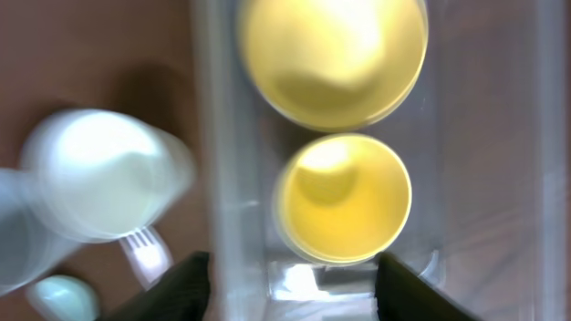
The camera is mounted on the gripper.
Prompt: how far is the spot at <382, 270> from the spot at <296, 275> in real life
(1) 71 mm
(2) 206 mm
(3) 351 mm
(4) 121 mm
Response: (2) 206 mm

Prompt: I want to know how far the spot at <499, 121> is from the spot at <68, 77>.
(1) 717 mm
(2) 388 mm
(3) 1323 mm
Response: (2) 388 mm

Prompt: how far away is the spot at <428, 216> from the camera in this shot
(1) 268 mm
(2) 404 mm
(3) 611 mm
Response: (1) 268 mm

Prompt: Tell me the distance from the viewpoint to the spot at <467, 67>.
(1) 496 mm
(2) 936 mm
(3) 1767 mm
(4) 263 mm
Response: (4) 263 mm

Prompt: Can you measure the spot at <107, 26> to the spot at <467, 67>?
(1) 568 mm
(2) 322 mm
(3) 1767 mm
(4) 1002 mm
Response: (2) 322 mm

